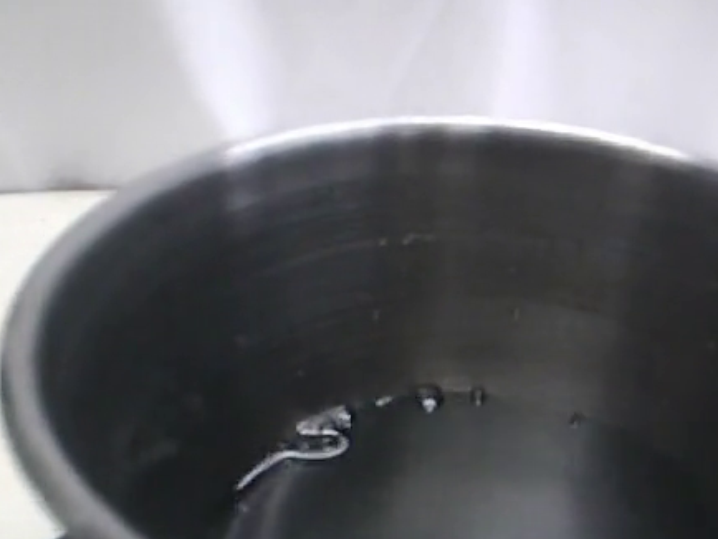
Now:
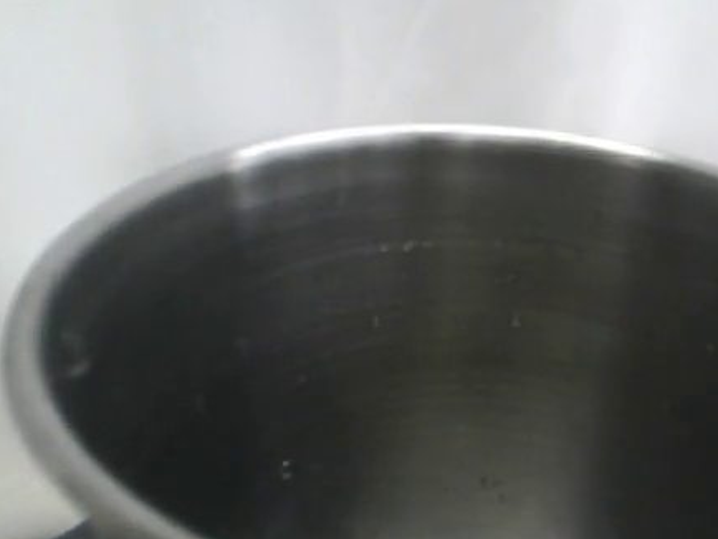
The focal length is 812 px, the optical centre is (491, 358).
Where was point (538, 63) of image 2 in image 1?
out of view
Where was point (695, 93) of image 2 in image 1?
out of view
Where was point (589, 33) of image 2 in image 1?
out of view
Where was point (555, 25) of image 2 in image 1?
out of view
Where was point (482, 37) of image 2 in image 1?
out of view
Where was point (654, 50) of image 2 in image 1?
out of view
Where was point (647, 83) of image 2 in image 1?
out of view
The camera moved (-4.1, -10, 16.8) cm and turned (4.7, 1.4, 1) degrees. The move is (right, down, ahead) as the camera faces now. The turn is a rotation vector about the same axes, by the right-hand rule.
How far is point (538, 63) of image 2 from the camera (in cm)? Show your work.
Match in image 1: out of view, so can't triangulate
Estimated depth: about 22.7 cm
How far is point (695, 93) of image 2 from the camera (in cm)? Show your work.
Match in image 1: out of view, so can't triangulate
Estimated depth: about 23.9 cm
